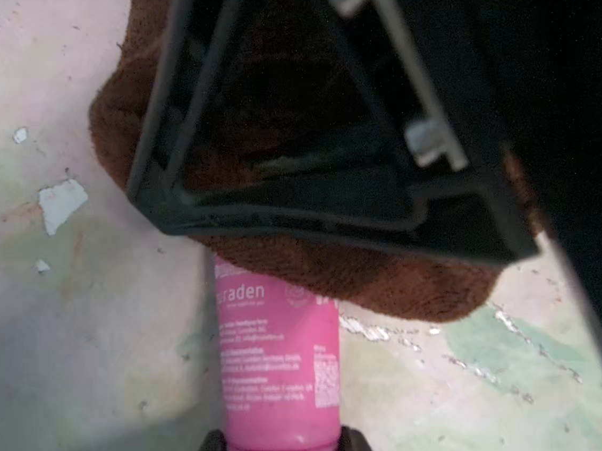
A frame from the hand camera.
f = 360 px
How far from the camera would you say the pink toothpaste tube at (278, 323) is? Use millimeters.
86 millimeters

Is the robot's tool lined up with the pink toothpaste tube at (278, 323), allowing 20 millimeters of error? Return a boolean.
false

